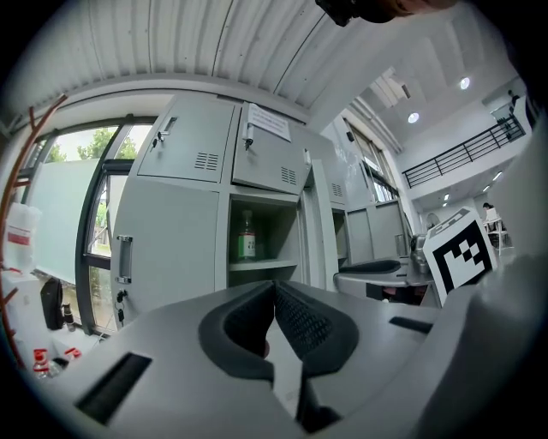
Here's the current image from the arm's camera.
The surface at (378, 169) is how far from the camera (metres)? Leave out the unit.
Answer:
3.515
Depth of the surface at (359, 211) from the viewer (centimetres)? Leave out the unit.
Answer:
55.2
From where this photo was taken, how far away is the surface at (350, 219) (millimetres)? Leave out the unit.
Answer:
580
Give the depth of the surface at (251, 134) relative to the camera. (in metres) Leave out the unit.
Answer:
0.431
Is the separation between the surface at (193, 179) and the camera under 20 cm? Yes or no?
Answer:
No
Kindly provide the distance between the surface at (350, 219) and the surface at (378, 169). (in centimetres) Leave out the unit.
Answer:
459.4
